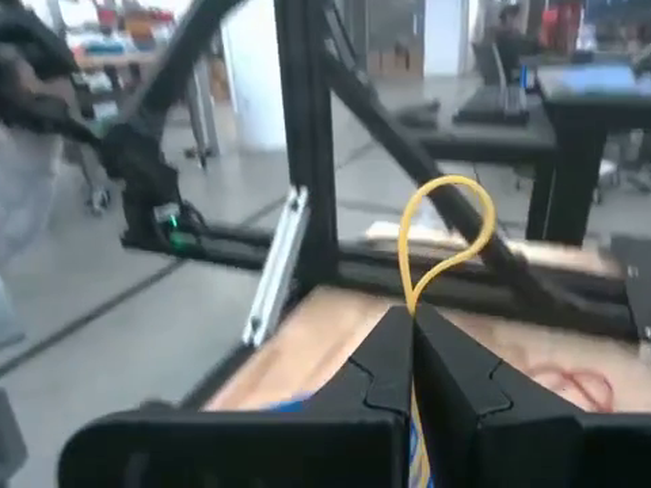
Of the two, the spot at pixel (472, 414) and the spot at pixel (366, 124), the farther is the spot at pixel (366, 124).
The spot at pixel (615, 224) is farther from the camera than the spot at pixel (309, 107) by 203.7 centimetres.
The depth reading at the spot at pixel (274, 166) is 390.3 centimetres.
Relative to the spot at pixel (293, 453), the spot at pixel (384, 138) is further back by 34.5 centimetres.
